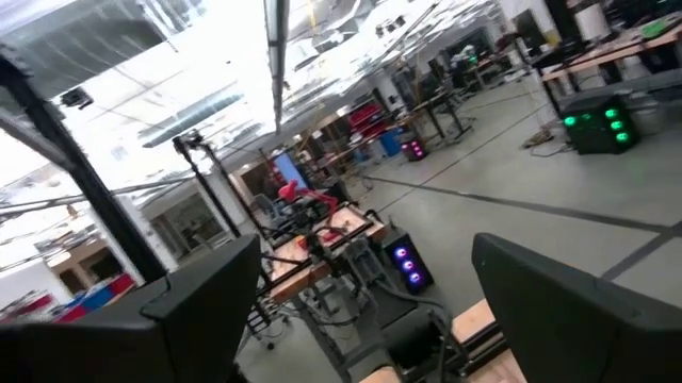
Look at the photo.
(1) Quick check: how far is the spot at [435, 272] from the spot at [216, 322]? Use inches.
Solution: 119.3
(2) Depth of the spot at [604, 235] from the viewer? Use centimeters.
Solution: 224.7
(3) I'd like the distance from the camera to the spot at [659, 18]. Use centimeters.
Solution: 284.8
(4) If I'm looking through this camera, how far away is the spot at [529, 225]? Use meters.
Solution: 2.837
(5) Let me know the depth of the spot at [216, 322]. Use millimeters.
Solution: 77
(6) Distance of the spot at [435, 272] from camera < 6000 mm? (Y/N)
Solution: Y
